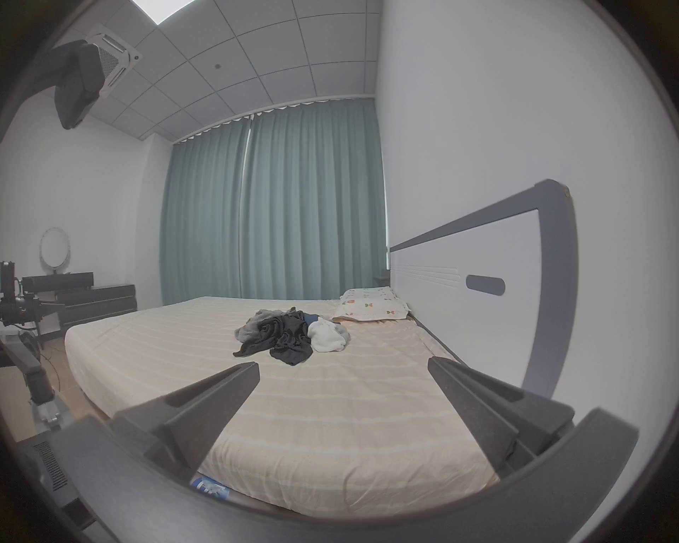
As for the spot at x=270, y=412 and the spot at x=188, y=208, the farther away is the spot at x=188, y=208.
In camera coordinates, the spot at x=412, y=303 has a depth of 3 feet.
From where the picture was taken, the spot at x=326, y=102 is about 6 feet away.
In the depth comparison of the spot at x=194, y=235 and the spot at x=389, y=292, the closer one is the spot at x=389, y=292.
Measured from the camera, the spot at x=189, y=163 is 7 feet away.
